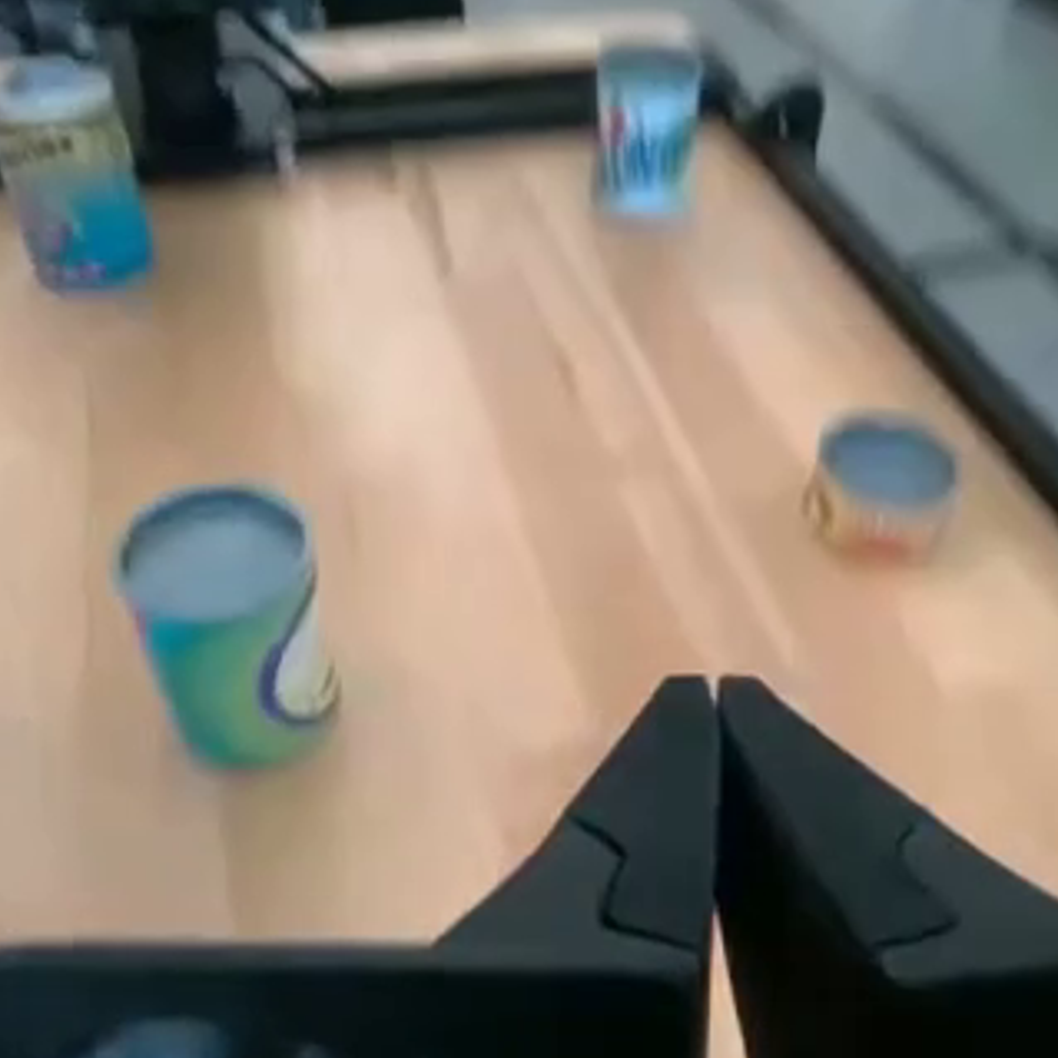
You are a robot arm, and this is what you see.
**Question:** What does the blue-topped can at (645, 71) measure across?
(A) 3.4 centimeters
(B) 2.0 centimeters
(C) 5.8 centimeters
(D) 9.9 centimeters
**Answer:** (C)

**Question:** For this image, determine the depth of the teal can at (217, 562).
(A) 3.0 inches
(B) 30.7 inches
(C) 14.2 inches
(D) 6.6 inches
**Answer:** (C)

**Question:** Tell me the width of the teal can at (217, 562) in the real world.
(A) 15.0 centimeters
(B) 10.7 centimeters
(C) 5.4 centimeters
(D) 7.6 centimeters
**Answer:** (C)

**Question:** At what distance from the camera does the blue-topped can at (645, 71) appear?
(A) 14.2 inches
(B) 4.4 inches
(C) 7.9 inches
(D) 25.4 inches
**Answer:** (D)

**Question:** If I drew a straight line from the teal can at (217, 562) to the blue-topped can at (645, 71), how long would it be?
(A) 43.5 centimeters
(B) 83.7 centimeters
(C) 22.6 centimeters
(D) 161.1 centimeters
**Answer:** (A)

